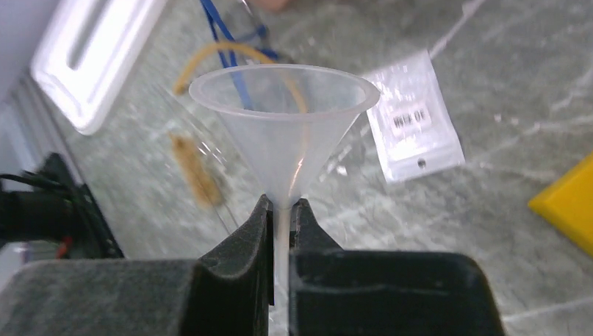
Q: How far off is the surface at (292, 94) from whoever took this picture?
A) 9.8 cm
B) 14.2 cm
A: B)
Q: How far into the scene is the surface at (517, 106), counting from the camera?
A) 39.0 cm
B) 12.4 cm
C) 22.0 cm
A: C)
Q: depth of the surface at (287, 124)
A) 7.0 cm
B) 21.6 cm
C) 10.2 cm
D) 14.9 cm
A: C)
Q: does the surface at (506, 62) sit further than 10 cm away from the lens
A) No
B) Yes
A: B)
